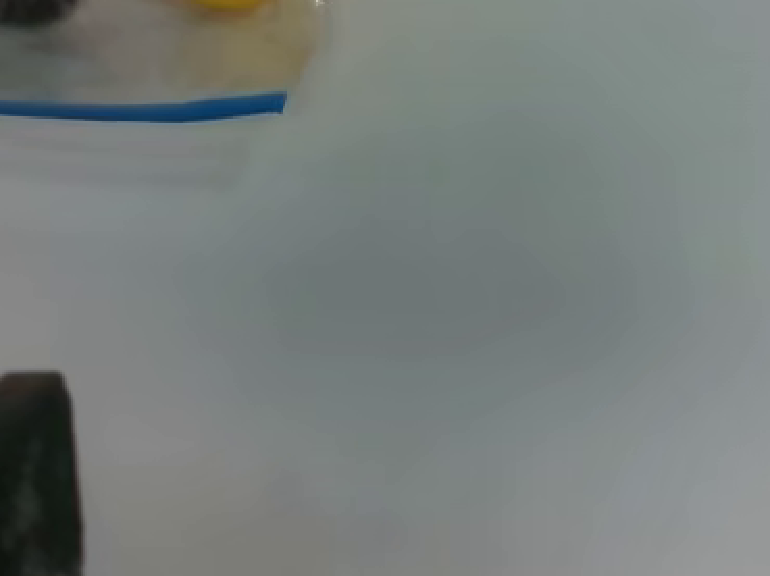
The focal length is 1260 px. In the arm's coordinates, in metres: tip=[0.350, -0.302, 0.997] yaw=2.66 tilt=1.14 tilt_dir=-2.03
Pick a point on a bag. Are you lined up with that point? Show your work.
Bag: at (57, 9)
Where the gripper would land, going straight down: below the picture
Offset right in the picture ≈ -0.162 m
Offset up in the picture ≈ 0.337 m
Picture right, in the arm's axes = (cos(yaw), sin(yaw)) = (cos(2.66), sin(2.66)) = (-0.886, 0.463)
Picture up, in the arm's axes = (-sin(yaw), cos(yaw)) = (-0.463, -0.886)
Move = offset right · picture right + offset up · picture up = -0.162 · (-0.886, 0.463) + 0.337 · (-0.463, -0.886) = (-0.012, -0.374) m
Target = tip + move = (0.350, -0.302) + (-0.012, -0.374) = (0.338, -0.676) m
Length of the move = √((-0.012)² + (-0.374)²) = 0.374 m
Lined up (within 0.02 m)? 0.374 ≥ 0.02, so no
